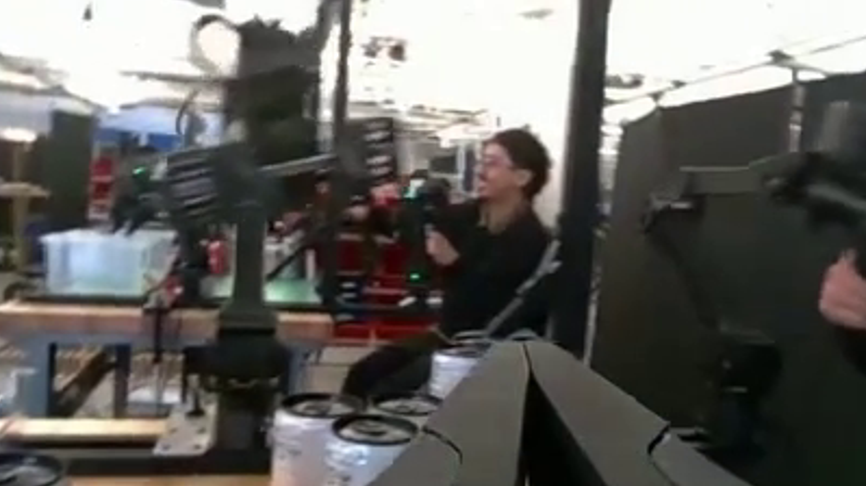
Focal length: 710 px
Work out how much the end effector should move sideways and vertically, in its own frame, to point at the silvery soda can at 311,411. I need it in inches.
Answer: In the gripper's frame, pointing the fingers straight at the silvery soda can at 311,411 calls for a shift of 4.5 in to the left and 7.8 in down.
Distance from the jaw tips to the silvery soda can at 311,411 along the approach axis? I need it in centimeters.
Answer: The silvery soda can at 311,411 is 30.0 cm ahead.
